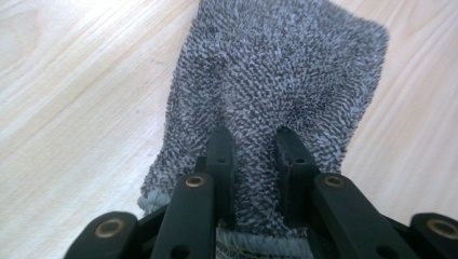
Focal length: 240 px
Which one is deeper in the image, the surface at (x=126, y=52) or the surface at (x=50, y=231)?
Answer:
Looks like the surface at (x=126, y=52).
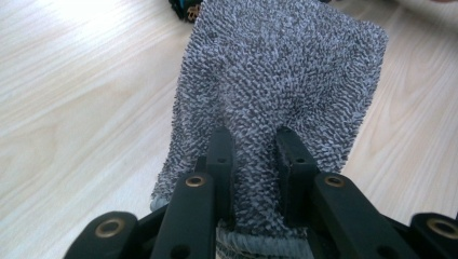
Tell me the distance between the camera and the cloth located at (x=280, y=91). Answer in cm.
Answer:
About 9.7 centimetres.
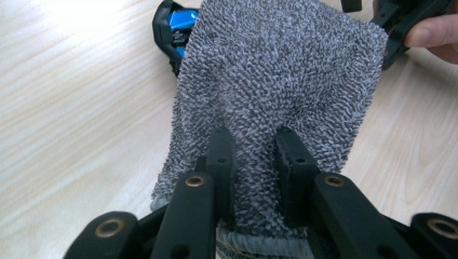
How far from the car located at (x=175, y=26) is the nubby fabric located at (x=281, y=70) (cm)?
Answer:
Just about 12.5 centimetres.
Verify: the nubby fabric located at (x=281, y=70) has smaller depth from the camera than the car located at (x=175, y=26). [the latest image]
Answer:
Yes.
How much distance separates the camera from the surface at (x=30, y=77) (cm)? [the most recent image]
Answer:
Approximately 17.8 centimetres.
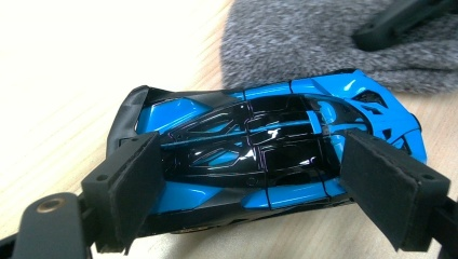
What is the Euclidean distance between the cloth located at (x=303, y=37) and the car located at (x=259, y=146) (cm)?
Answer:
About 9.7 centimetres, straight-line.
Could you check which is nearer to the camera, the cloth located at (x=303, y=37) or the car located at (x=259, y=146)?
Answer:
That would be the car.
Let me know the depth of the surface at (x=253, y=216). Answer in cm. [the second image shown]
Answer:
Approximately 7.8 centimetres.
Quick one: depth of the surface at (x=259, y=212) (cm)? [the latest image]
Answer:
The camera is 8.8 centimetres from the surface at (x=259, y=212).
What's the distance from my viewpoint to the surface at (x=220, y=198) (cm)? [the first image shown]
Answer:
7.5 centimetres.
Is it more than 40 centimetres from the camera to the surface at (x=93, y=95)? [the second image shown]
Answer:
No.
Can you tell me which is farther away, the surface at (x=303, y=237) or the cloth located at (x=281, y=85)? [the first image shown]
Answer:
The cloth located at (x=281, y=85) is the farther one.
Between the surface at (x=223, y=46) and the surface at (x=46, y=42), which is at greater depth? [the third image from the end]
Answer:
The surface at (x=46, y=42), by depth.
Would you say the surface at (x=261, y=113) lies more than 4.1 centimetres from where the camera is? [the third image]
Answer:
Yes.
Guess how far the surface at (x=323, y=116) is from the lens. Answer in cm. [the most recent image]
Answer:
Approximately 9.9 centimetres.
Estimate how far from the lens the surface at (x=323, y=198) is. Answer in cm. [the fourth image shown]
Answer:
About 8.9 centimetres.
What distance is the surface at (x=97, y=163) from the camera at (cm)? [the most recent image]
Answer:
13.3 centimetres, roughly.
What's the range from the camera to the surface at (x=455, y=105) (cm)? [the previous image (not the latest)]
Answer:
The depth is 24.7 centimetres.
